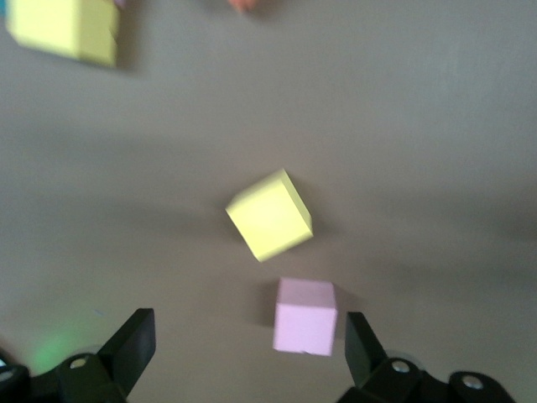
**Does the purple block at (306, 310) sit on the left-hand side of the gripper in this picture?**
no

**Required end-effector translation to the yellow cube at (269, 213)?**
0 inches to the right, 2 inches up, 6 inches forward

